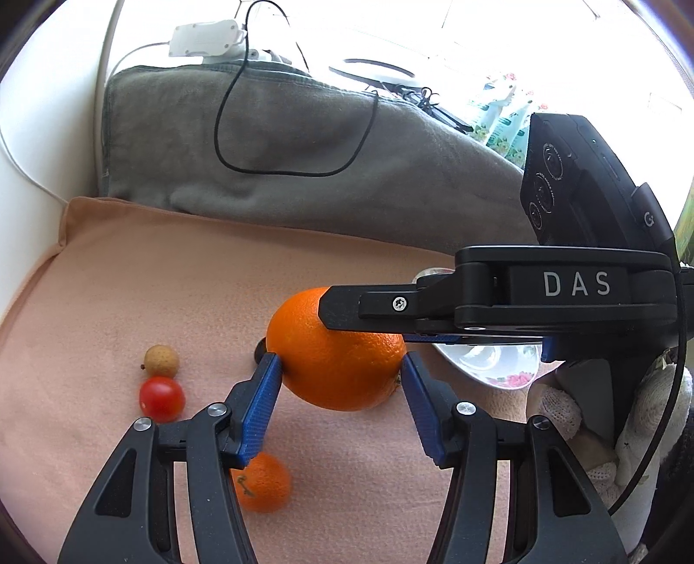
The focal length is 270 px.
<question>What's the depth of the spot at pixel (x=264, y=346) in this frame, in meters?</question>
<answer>0.19 meters</answer>
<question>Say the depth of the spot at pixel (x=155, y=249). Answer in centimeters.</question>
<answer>24 centimeters</answer>
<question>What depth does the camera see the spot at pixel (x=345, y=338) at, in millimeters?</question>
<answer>116 millimeters</answer>
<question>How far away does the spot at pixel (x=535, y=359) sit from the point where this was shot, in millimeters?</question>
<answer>243 millimeters</answer>
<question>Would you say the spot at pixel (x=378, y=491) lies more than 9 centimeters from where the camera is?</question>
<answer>yes</answer>
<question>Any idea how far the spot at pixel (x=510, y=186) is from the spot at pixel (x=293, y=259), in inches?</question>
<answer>13 inches</answer>
